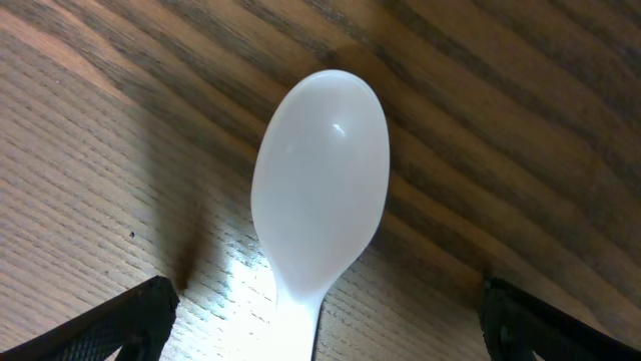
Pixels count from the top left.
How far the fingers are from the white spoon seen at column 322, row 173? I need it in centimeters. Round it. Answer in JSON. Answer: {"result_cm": 4}
